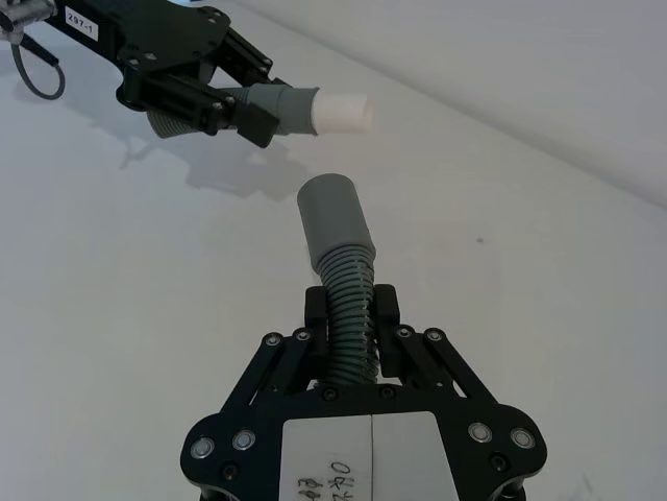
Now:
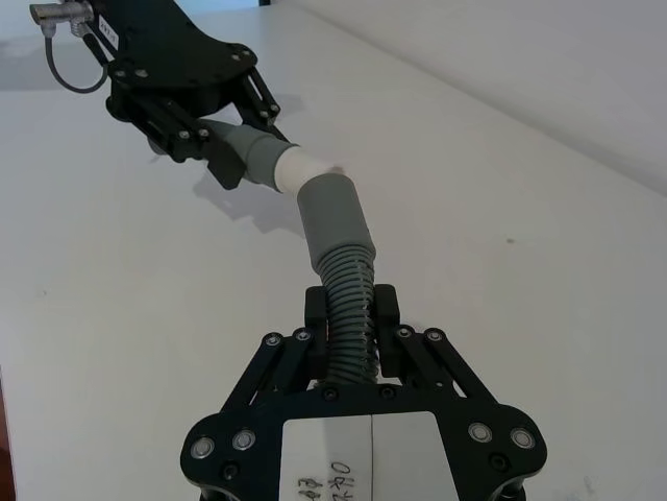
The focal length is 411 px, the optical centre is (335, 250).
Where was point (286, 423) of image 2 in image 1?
on the gripper
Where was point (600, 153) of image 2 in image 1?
[550, 147]
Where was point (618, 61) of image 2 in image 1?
[563, 57]
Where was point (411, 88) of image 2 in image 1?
[362, 85]
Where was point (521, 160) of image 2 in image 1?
[479, 157]
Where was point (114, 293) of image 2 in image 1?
[58, 334]
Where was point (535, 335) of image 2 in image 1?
[515, 337]
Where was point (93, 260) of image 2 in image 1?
[27, 296]
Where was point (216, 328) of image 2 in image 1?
[184, 363]
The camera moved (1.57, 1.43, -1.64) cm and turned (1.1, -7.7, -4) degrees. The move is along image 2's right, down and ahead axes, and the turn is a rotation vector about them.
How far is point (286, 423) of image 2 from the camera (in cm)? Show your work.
Same point in image 1: it moves with the camera, so can't triangulate
Depth ≈ 10.7 cm
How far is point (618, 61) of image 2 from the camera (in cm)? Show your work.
Same point in image 1: (563, 57)
Lens distortion: small
With the camera's turn undone = (563, 57) rotated by (-1.1, 7.7, 4) degrees = (653, 69)
Shift in x = 653 - 618 = 35 px
Pixels from centre = 653 - 335 = 318 px
Depth = (focal length * move right - pixels from centre * move ahead) / shift = (411 * 1.57 - 318 * (-1.64)) / 35 = (645.27 - (-521.52)) / 35 = 1166.79 / 35 = 33.3 cm
